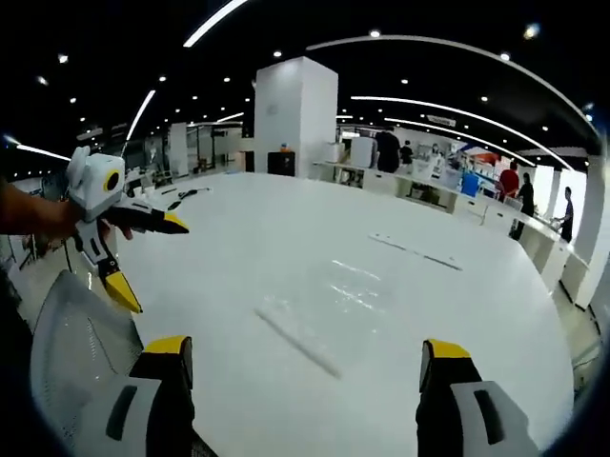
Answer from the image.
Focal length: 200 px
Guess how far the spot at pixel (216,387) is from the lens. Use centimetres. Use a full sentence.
Along the camera's viewing axis, the spot at pixel (216,387) is 18.1 cm out.
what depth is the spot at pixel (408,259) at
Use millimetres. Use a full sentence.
The estimated depth of the spot at pixel (408,259) from the camera is 460 mm.
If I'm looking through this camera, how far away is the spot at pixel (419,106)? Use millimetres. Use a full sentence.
Along the camera's viewing axis, the spot at pixel (419,106) is 3645 mm out.
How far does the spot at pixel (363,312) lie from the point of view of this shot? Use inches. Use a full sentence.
The camera is separated from the spot at pixel (363,312) by 12.1 in.
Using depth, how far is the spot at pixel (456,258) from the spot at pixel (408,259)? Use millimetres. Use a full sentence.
The spot at pixel (408,259) lies at a distance from the spot at pixel (456,258) of about 176 mm.
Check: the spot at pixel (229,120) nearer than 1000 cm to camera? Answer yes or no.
yes
